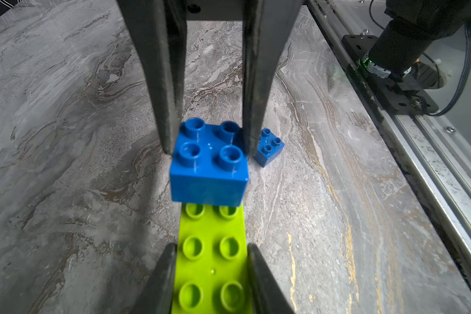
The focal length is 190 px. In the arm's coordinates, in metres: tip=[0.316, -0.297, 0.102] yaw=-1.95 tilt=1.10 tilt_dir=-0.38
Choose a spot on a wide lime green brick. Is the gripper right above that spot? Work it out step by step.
Wide lime green brick: at (211, 297)
Going straight down, the gripper lands at: (214, 256)
Offset right in the image ~ -0.001 m
Offset up in the image ~ -0.016 m
Image right, in the arm's axes = (cos(yaw), sin(yaw)) = (cos(-1.95), sin(-1.95)) = (-0.370, -0.929)
Image up, in the arm's axes = (-sin(yaw), cos(yaw)) = (0.929, -0.370)
Move = offset right * image right + offset up * image up = -0.001 * (-0.370, -0.929) + (-0.016) * (0.929, -0.370) = (-0.014, 0.007) m
Target = tip + move = (0.316, -0.297) + (-0.014, 0.007) = (0.302, -0.290) m
Distance to move = sqrt((-0.014)**2 + 0.007**2) = 0.016 m
Lined up (within 0.02 m)? 0.016 < 0.02, so yes
